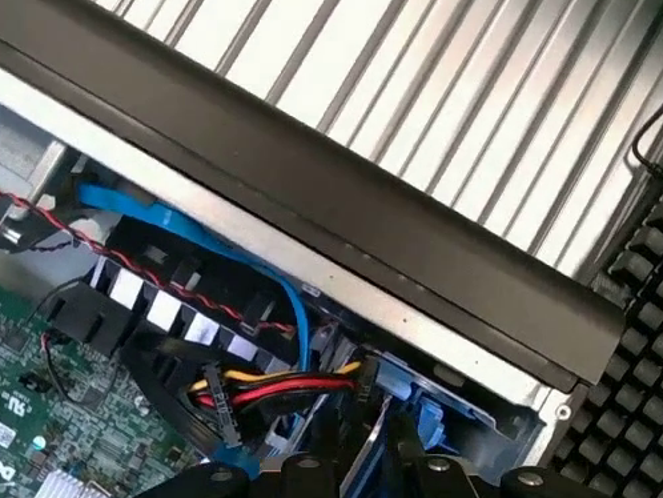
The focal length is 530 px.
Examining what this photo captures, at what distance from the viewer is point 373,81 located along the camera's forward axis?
0.368m

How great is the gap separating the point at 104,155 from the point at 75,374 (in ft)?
0.642

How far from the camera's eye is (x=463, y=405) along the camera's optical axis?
20.1 cm

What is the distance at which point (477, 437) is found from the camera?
21.7cm

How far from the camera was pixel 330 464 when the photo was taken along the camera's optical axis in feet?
0.349

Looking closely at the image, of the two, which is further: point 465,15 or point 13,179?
point 465,15

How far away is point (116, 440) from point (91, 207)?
17.2cm

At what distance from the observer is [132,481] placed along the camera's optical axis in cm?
31.1

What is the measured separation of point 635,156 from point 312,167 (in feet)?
0.948

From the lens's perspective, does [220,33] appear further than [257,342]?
Yes

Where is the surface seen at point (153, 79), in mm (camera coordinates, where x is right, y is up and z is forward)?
(-60, 57, 178)

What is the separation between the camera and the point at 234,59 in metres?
0.364

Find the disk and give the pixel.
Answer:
(410, 401)

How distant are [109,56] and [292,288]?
0.107 metres

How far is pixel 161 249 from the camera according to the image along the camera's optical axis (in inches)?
9.53

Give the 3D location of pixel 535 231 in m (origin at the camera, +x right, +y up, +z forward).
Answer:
(0.140, 0.012, 0.362)

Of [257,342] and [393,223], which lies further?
[257,342]

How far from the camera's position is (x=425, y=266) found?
0.572ft
